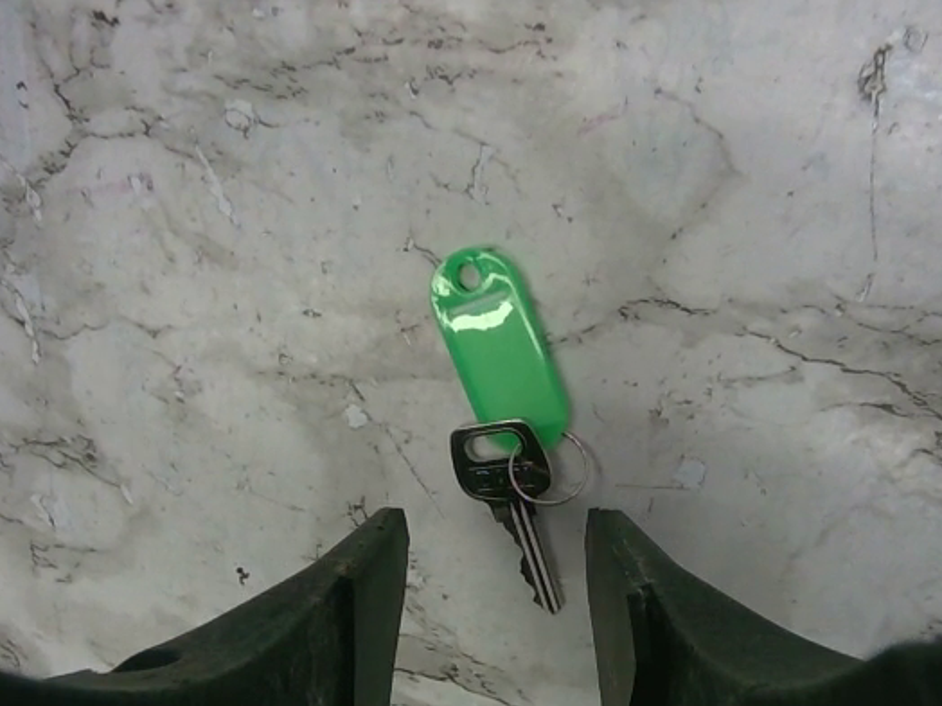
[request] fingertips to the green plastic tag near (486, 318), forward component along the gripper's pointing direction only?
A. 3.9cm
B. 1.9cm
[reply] A.
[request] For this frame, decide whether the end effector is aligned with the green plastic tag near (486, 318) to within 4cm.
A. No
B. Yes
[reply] B.
